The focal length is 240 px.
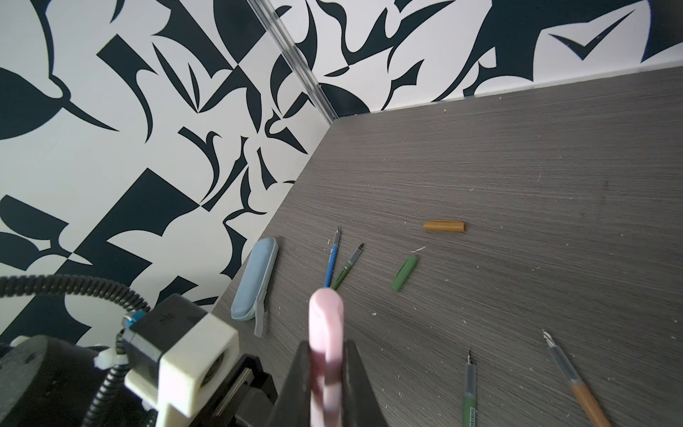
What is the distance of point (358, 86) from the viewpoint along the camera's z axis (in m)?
0.672

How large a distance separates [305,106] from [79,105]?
52.6 cm

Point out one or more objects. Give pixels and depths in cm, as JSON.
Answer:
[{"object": "mustard cap", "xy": [443, 226], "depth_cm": 36.5}, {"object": "blue pen", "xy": [331, 264], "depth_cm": 45.4}]

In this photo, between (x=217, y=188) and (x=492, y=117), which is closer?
(x=492, y=117)

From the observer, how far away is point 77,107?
448 millimetres

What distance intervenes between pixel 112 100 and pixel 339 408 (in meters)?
0.647

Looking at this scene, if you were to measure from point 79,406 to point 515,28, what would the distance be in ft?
2.200

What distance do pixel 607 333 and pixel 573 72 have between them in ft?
1.322

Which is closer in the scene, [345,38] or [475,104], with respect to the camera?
[475,104]

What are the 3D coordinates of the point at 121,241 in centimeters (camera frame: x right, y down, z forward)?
(-44.8, 5.1, 52.4)

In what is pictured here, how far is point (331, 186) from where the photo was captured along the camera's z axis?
59.8 centimetres

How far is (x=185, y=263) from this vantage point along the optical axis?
0.617 metres

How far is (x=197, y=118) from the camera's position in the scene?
582mm

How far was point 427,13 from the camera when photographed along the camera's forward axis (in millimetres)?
452

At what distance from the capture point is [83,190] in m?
0.472

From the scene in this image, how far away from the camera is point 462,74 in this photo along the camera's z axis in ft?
1.643

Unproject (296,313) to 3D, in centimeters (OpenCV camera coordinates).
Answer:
(-5.5, 17.1, 44.9)

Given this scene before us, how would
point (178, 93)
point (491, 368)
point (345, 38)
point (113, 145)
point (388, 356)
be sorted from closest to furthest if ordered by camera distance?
1. point (491, 368)
2. point (388, 356)
3. point (113, 145)
4. point (178, 93)
5. point (345, 38)
